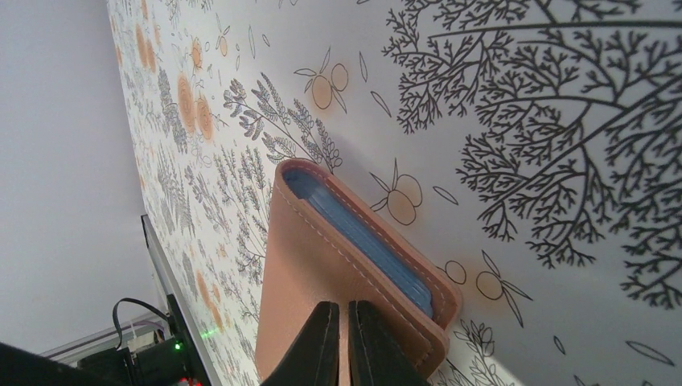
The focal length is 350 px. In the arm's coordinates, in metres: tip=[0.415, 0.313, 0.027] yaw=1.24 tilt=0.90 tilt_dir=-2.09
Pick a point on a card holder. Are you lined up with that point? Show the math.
Card holder: pixel (342, 260)
Going straight down, the gripper lands at: (396, 295)
Error right in the picture ~ -0.006 m
Error up in the picture ~ 0.015 m
Picture right, in the arm's axes = (cos(yaw), sin(yaw)) = (cos(1.24), sin(1.24)) = (0.325, 0.946)
Picture up, in the arm's axes = (-sin(yaw), cos(yaw)) = (-0.946, 0.325)
Move = error right * picture right + error up * picture up = -0.006 * (0.325, 0.946) + 0.015 * (-0.946, 0.325) = (-0.016, -0.001) m
Target = tip + move = (0.415, 0.313) + (-0.016, -0.001) = (0.399, 0.312) m
Distance to move = sqrt((-0.016)**2 + (-0.001)**2) = 0.016 m
Lined up (within 0.02 m)? 0.016 < 0.02, so yes
